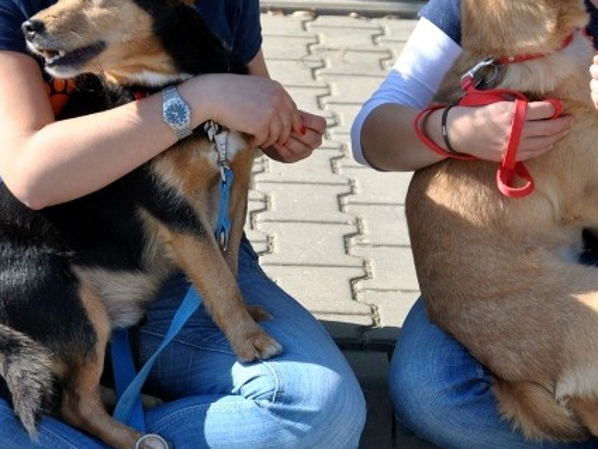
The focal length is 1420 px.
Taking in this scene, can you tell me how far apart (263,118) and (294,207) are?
179cm

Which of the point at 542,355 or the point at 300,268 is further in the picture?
the point at 300,268

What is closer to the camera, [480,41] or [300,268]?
[480,41]

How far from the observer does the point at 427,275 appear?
3822 millimetres

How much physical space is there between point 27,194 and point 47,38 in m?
0.39

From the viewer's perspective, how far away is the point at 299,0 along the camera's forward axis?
25.2 ft

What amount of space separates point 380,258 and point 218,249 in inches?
53.5

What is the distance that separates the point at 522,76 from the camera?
3772mm

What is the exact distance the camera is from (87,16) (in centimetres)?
348

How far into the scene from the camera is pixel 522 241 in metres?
3.77

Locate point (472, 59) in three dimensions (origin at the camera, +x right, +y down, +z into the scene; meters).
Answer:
(0.48, -0.45, 3.90)

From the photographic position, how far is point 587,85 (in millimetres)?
3813

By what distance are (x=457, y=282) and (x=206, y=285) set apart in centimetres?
66

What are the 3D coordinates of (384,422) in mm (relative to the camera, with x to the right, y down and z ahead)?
(242, 559, 4047)

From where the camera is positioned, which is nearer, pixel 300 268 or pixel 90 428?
pixel 90 428

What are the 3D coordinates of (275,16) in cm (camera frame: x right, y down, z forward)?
(-13, -111, 755)

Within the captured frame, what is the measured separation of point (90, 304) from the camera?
138 inches

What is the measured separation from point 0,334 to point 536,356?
133 cm

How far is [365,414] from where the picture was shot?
143 inches

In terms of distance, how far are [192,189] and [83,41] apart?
1.58ft

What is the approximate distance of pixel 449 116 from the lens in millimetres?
3716
